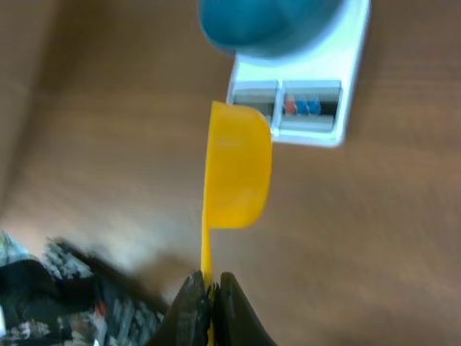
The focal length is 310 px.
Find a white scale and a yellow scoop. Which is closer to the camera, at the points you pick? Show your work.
White scale: at (297, 86), depth ≈ 35.6 cm
Yellow scoop: at (239, 150), depth ≈ 13.6 cm
Depths: 13.6 < 35.6
Closer: yellow scoop
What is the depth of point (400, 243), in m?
0.29
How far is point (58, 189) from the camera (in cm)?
68.2
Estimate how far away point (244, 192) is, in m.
0.14
